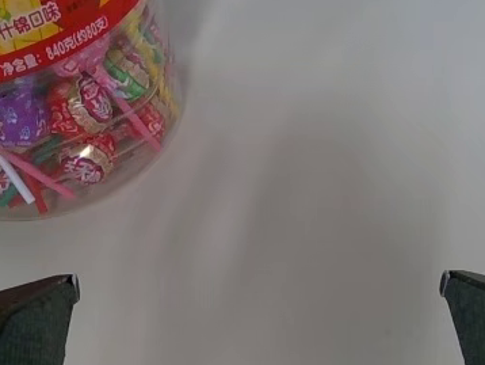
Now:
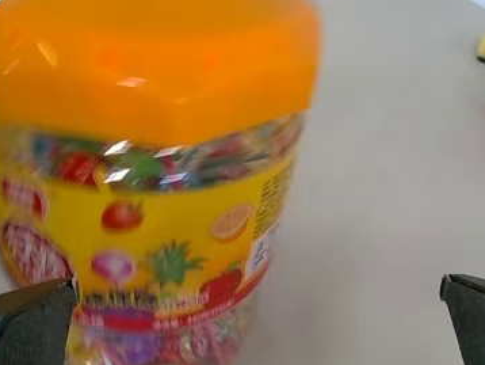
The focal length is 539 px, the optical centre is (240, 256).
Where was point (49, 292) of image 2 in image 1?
on the gripper
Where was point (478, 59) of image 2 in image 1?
out of view
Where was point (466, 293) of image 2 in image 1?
on the gripper
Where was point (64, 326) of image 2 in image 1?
on the gripper
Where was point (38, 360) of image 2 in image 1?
on the gripper
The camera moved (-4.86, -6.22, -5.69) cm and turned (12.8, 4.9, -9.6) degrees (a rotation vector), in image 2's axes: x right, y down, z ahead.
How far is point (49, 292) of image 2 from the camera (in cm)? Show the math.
Match in image 1: it moves with the camera, so can't triangulate
Depth ≈ 9.4 cm
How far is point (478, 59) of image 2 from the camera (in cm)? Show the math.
Match in image 1: out of view, so can't triangulate
Depth ≈ 68.4 cm
